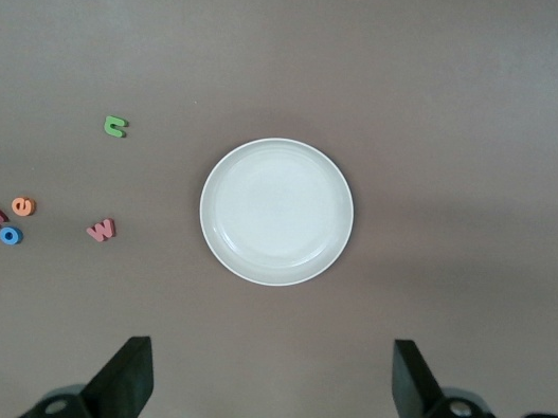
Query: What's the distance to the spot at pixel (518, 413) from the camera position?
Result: Approximately 23.8 inches.
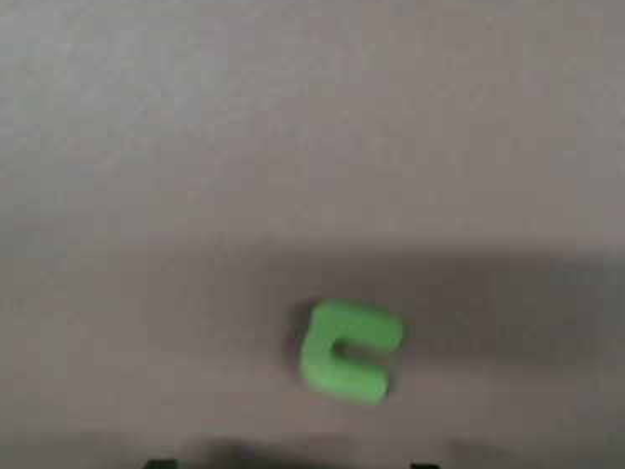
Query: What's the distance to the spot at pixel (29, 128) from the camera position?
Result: Approximately 6.9 inches.
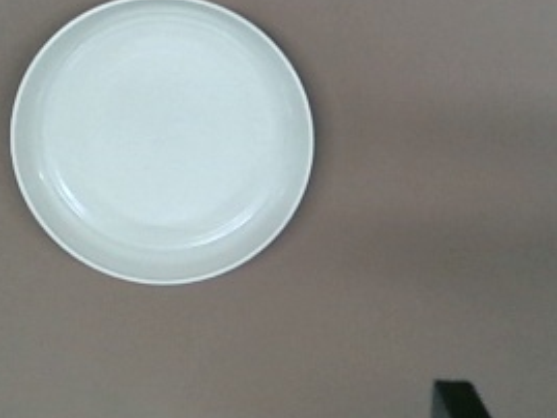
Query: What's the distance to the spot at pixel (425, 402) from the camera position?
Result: Approximately 24.6 inches.
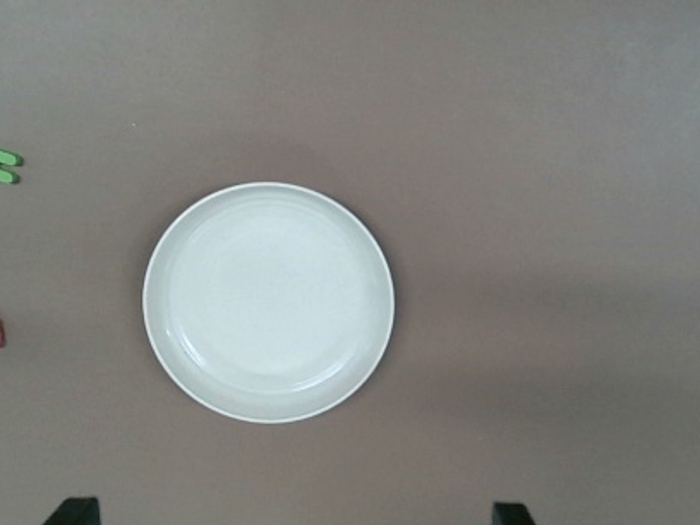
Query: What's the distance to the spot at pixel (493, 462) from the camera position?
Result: Approximately 23.0 inches.
